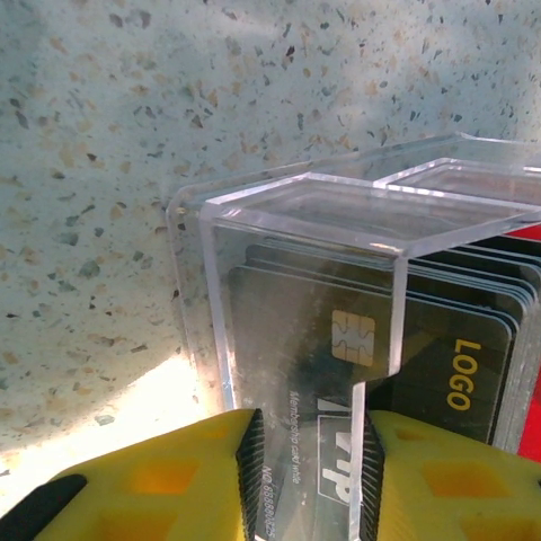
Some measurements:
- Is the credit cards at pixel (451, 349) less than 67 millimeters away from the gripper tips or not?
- Yes
